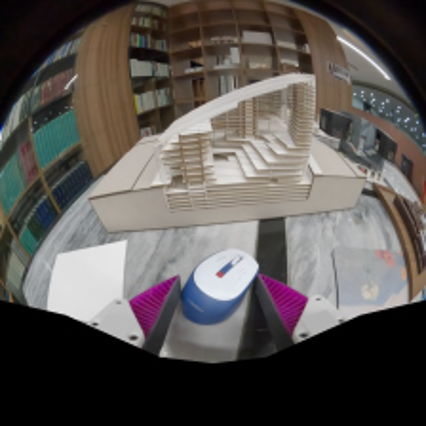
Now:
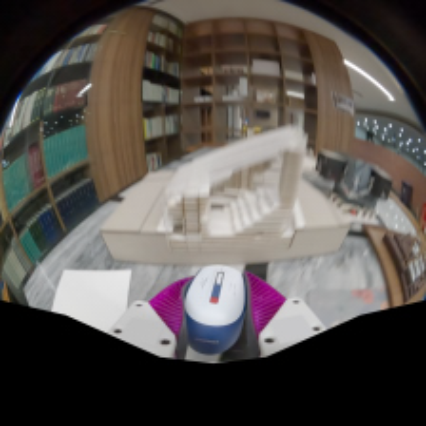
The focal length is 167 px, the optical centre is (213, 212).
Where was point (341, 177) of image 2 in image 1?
[346, 136]
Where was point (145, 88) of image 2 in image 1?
[133, 66]
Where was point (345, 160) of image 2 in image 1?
[350, 117]
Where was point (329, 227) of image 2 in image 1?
[347, 177]
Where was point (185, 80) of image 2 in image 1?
[174, 54]
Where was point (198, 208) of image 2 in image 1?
[200, 149]
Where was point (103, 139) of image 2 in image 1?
[94, 120]
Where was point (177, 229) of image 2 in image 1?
[176, 180]
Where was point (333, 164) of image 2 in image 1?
[338, 120]
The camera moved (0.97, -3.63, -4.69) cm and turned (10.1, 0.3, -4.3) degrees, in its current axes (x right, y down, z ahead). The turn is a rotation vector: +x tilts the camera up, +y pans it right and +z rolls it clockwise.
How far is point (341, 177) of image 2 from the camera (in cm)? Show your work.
Match in image 1: (346, 136)
Lens distortion: too large to triangulate
Depth by eye ≈ 49.0 cm
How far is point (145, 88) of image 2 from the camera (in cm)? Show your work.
Match in image 1: (133, 66)
Lens distortion: too large to triangulate
Depth by eye ≈ 145.4 cm
